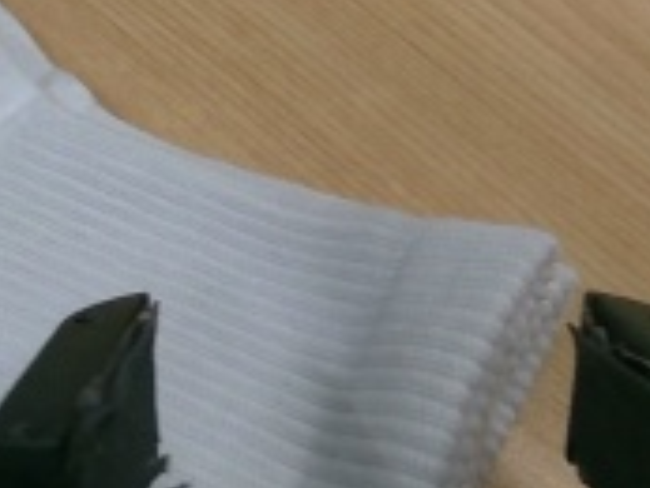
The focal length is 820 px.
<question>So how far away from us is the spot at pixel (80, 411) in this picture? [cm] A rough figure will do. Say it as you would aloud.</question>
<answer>Seven centimetres.</answer>
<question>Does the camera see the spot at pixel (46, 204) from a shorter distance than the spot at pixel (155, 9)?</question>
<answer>Yep.</answer>
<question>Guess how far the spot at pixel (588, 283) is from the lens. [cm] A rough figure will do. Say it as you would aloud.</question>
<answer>Fifteen centimetres.</answer>
